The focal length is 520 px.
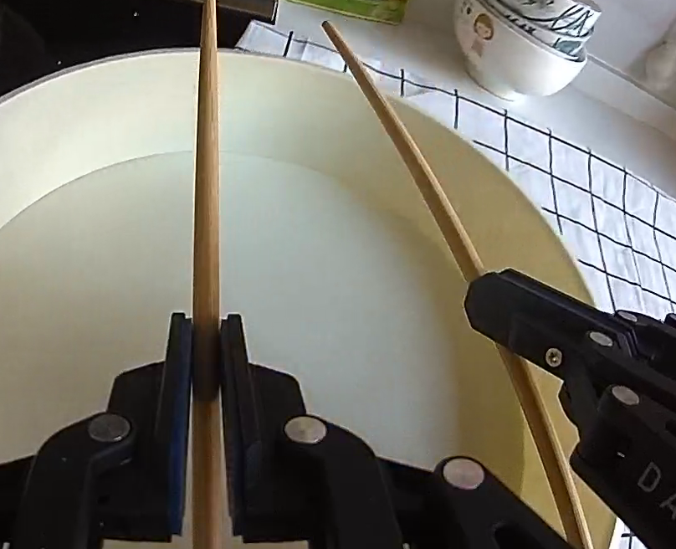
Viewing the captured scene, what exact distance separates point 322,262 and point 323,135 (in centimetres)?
6.4

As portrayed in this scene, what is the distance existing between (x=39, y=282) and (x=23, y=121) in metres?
0.066

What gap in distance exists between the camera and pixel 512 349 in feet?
0.462

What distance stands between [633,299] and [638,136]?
11.54 inches

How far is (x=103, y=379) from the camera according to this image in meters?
0.171

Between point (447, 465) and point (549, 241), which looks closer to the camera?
point (447, 465)

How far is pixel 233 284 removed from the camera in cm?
21.3

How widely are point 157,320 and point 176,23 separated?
0.264m

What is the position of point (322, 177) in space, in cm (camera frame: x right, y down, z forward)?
(-0.8, -5.0, 26.3)

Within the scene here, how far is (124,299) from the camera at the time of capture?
191 millimetres

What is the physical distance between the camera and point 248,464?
0.249 feet

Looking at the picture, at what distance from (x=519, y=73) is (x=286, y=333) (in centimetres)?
32.2

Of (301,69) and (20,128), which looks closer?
(20,128)

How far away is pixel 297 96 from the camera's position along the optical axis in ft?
0.767

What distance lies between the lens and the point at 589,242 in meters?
0.371

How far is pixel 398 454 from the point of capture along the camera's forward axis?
0.660ft

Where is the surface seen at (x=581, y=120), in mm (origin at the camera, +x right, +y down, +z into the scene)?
(272, -151, 495)

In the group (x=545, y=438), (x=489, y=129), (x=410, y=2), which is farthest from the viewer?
(x=410, y=2)

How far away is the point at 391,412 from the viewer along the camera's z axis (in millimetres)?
210

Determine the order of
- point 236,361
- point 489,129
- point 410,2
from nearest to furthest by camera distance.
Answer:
point 236,361, point 489,129, point 410,2

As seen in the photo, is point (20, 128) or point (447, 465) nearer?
point (447, 465)

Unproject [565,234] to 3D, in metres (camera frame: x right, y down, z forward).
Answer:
(0.174, -0.024, 0.362)

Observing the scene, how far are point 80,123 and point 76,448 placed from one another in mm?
166
